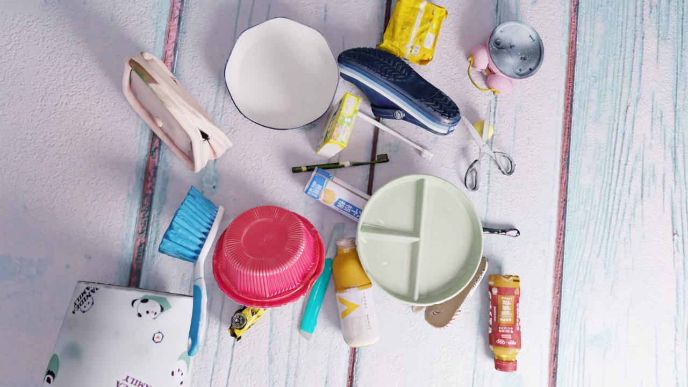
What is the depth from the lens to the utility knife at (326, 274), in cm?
89.7
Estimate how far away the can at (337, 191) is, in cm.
89.6
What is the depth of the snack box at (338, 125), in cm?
86.3
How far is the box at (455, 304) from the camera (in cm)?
90.3
